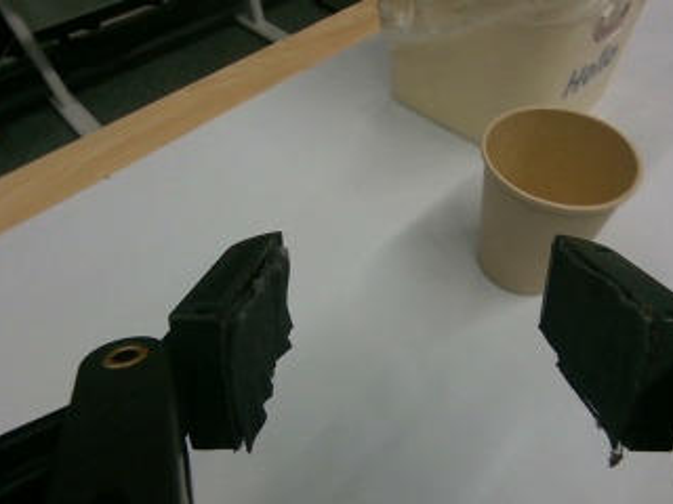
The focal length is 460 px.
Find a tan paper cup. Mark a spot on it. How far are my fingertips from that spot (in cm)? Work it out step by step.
Where the fingertips would meet: at (413, 282), depth ≈ 11.4 cm
Tan paper cup: at (562, 175), depth ≈ 25.7 cm
Forward = object depth - fingertip depth = 25.7 - 11.4 = 14.3 cm
Right of the fingertips ≈ 9.7 cm
Down from the fingertips ≈ -5.1 cm
Total distance = sqrt(forward^2 + right^2 + down^2) = sqrt(14.3^2 + 9.7^2 + (-5.1)^2) = 18.0 cm
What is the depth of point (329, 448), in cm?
21.1
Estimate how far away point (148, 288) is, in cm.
27.3
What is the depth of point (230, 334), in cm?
7.0
